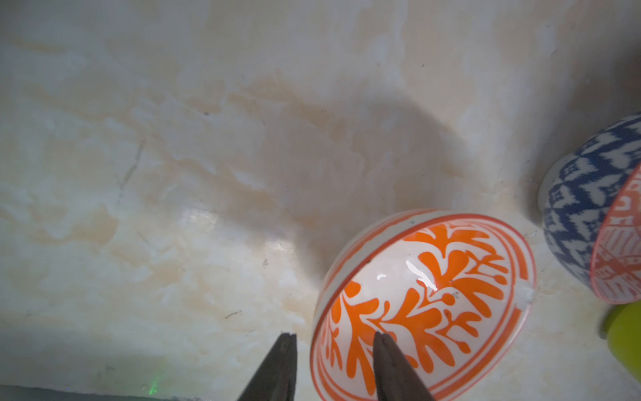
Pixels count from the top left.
### Camera distance of the blue-white patterned bowl at (573, 208)? No need to be exact.
Approximately 13 cm.

### how far away is the orange leaf bowl at (426, 298) from the blue-white patterned bowl at (573, 208)
No need to be exact.
It's about 10 cm.

### How far is point (68, 383) to point (269, 35)? No need to be exact.
approx 22 cm

### Which sits closer to the camera, point (401, 28) or the orange leaf bowl at (426, 298), in this frame?
That would be point (401, 28).

